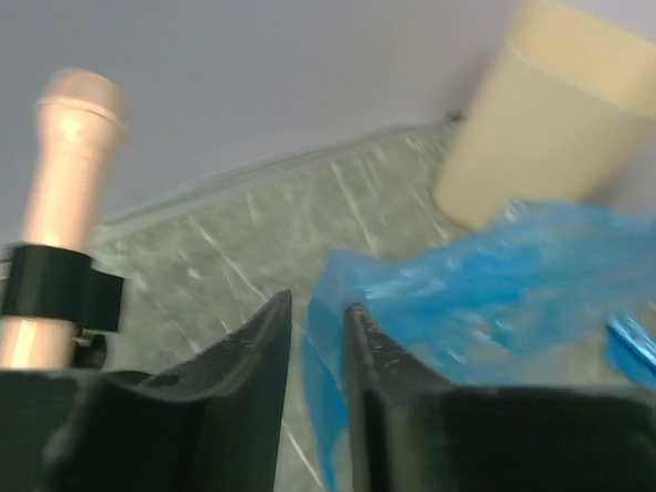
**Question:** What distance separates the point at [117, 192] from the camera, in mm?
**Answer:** Looks like 551 millimeters.

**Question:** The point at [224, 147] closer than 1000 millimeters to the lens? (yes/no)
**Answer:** yes

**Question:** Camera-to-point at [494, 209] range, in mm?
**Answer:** 608 millimeters.

